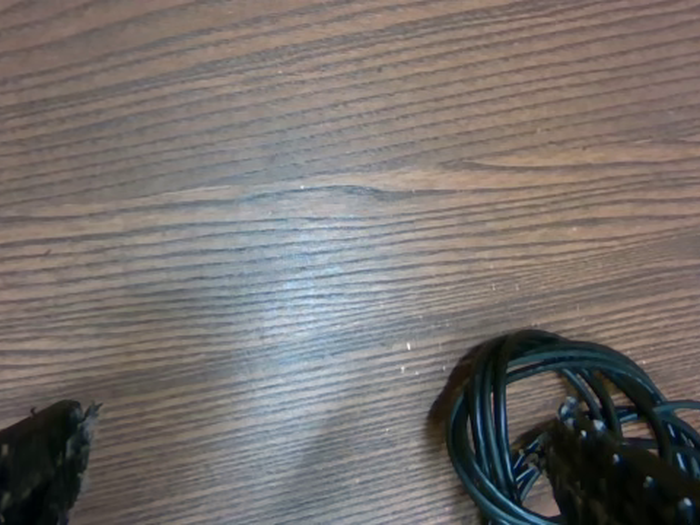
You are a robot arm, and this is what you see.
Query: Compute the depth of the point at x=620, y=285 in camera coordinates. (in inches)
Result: It's roughly 10.1 in from the lens.
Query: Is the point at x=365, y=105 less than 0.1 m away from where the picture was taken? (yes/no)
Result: no
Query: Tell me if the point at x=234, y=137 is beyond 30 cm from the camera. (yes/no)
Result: no
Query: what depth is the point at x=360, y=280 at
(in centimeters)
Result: About 21.9 cm from the camera.
